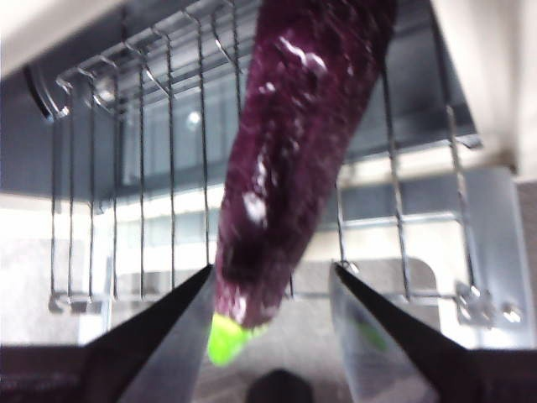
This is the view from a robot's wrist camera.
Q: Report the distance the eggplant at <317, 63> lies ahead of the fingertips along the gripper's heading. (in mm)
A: 7 mm
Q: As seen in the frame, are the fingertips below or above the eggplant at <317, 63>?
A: below
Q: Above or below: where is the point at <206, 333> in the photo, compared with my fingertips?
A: below
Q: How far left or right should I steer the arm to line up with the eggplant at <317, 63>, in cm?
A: right: 1.3 cm
